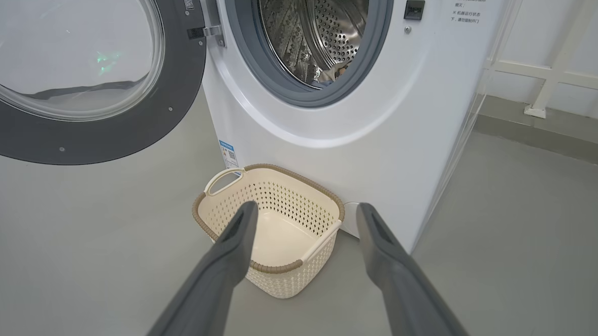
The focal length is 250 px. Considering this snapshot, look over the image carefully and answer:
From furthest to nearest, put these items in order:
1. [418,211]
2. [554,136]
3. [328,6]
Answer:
[554,136]
[328,6]
[418,211]

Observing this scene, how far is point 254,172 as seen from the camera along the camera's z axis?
1.903 feet

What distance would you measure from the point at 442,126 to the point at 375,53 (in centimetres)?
13.3

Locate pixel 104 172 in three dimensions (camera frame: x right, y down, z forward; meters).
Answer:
(-0.656, 0.014, 0.823)

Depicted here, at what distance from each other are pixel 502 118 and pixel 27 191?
1602 mm

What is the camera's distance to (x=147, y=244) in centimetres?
56.8

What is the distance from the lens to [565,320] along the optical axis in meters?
0.392

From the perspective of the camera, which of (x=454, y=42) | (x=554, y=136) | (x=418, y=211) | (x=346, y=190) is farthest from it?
(x=554, y=136)

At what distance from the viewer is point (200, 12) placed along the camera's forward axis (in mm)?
451

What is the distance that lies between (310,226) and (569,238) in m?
0.584

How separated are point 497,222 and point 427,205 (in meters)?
0.338

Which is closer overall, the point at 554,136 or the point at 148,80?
the point at 148,80

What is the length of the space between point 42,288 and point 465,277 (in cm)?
84.5

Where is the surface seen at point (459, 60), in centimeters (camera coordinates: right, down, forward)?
(17.7, -11.9, 26.9)

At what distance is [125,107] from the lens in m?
0.436

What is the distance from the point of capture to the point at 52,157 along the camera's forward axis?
40.6 centimetres

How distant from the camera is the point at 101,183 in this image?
77.3cm

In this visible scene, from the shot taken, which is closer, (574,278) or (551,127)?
(574,278)

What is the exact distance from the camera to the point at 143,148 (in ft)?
1.629

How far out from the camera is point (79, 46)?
13.81 inches

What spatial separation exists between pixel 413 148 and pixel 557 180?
0.694 m

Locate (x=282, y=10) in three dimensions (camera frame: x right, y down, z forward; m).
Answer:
(-0.038, -0.369, 0.574)

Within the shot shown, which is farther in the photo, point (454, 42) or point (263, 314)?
point (263, 314)
